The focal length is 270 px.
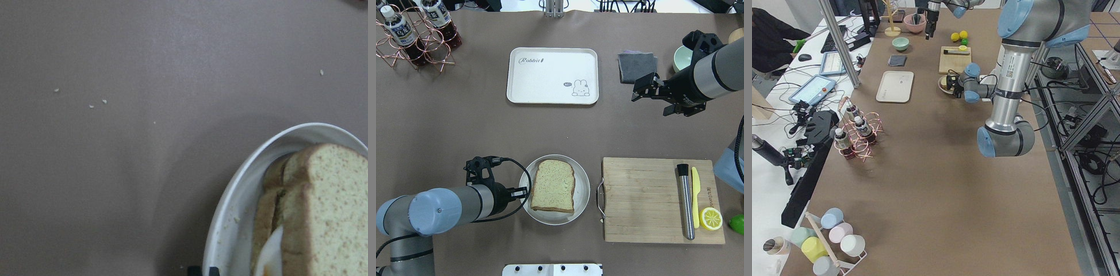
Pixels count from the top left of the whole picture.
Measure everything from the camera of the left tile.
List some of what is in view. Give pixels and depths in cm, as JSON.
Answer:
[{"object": "egg", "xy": [268, 259], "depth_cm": 14.7}]

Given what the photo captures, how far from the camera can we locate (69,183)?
0.502 feet

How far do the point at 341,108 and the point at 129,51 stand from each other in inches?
8.17

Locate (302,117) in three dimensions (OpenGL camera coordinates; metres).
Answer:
(0.105, 0.019, -0.237)

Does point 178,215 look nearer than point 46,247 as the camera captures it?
No

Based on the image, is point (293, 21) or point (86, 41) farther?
point (293, 21)

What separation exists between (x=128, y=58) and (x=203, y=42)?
6.3 cm

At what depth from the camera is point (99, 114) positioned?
6.59 inches

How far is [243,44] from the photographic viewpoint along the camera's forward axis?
0.23 m

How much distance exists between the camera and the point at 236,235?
6.85 inches

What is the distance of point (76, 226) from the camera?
0.493ft

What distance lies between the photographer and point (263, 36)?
23.8cm

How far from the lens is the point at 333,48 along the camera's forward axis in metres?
0.27

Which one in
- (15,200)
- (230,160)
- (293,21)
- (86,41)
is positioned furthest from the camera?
(293,21)

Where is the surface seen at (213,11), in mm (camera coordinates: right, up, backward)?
(24, 105, -220)

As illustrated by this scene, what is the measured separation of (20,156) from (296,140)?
0.598ft

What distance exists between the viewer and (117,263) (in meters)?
0.15

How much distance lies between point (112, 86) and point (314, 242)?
14.8 centimetres
